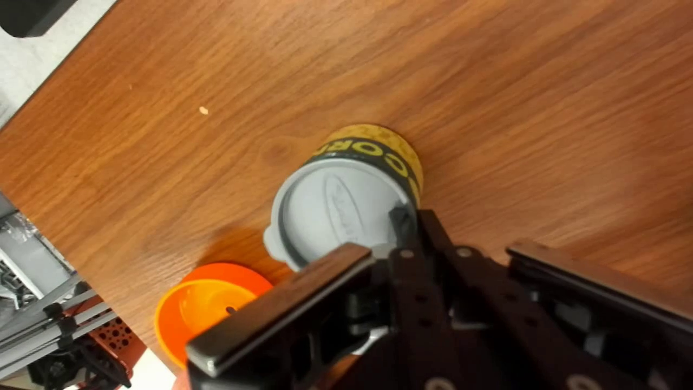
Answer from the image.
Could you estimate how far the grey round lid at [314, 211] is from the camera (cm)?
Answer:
19.0 cm
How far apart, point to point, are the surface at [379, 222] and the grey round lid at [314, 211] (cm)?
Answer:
3.2 cm
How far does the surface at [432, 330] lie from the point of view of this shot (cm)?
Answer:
8.6 cm
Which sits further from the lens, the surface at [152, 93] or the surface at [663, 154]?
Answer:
the surface at [152, 93]
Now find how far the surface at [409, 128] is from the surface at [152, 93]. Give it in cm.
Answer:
15.3 cm
